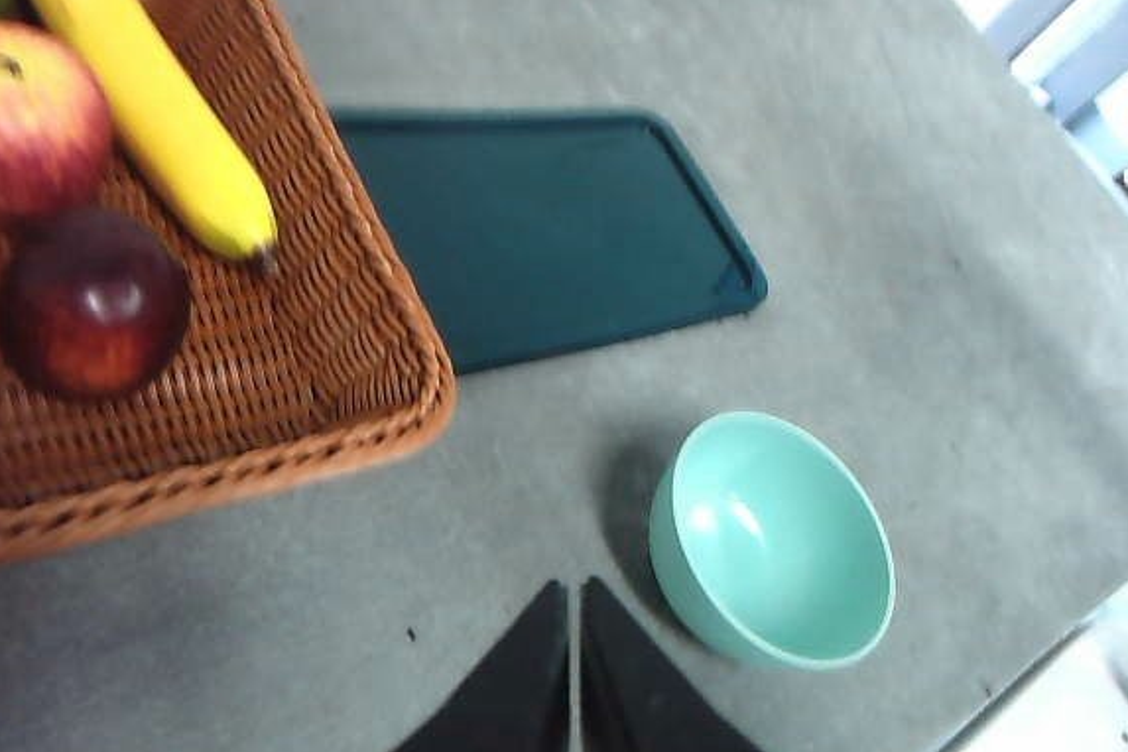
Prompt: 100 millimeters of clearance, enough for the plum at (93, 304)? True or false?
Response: True

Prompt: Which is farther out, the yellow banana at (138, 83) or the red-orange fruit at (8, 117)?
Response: The yellow banana, it's more distant.

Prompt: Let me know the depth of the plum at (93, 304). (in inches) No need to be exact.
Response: Its depth is about 11 inches.

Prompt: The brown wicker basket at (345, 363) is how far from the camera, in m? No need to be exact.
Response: Roughly 0.37 meters from the viewpoint.

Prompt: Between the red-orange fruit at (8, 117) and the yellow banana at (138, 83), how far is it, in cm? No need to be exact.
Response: It comes to 7 centimeters.

